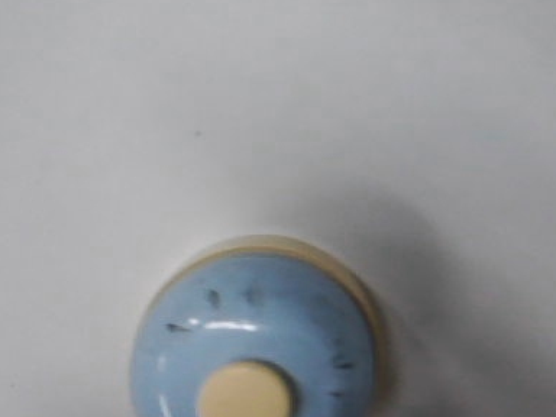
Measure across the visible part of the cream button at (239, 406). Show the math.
Physical span: about 2.0 cm
Edges: (197, 406), (293, 406)
Span in pixels = 293 - 197 = 96 px
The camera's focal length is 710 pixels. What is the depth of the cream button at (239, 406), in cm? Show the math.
Depth = focal length * physical span / span in pixels = 710 * 2.0 / 96 = 14.8 cm
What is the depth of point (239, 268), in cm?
15.7
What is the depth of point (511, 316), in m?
0.185
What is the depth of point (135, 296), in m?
0.184
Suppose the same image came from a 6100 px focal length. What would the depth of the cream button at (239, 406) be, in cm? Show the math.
Depth = focal length * physical span / span in pixels = 6100 * 2.0 / 96 = 127.1 cm
